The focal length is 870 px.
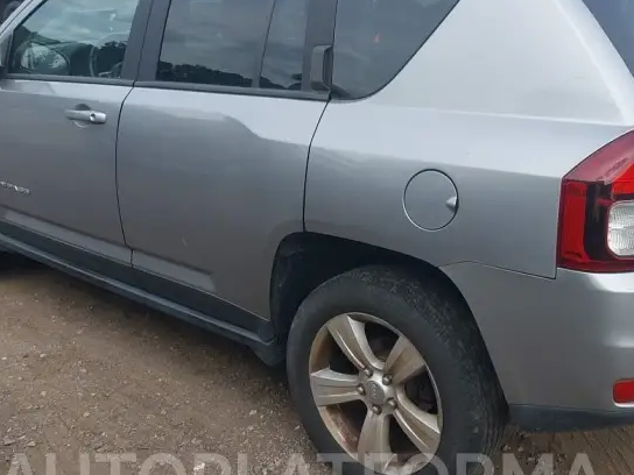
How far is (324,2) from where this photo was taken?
2829 mm

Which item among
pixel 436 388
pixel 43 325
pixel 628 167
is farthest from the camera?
pixel 43 325

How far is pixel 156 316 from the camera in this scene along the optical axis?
14.1 feet

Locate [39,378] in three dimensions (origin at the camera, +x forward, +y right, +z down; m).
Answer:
(3.70, -1.18, 0.60)

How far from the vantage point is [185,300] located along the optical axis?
3408 millimetres

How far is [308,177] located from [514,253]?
0.72m

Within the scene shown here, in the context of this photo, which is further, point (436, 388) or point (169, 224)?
point (169, 224)

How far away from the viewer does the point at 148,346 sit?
398 centimetres

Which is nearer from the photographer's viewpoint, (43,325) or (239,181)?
(239,181)

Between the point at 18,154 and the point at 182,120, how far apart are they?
1173 millimetres

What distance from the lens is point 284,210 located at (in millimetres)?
2827

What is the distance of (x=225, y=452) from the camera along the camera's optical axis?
3.20 m

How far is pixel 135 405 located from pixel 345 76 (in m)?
1.61

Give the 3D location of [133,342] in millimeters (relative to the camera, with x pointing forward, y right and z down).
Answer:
(4008, -843, 483)

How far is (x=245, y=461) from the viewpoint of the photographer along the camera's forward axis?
315 cm

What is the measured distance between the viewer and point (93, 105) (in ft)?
11.4

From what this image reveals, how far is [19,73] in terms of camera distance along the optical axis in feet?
12.9

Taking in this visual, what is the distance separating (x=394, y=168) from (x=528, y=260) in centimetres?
47

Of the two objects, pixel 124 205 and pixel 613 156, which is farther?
pixel 124 205

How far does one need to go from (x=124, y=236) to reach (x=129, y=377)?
617mm

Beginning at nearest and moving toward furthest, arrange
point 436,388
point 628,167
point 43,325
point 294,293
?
point 628,167, point 436,388, point 294,293, point 43,325

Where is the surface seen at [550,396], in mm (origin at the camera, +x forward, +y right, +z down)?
(2442, 645, 438)

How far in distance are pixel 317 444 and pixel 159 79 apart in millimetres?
1475
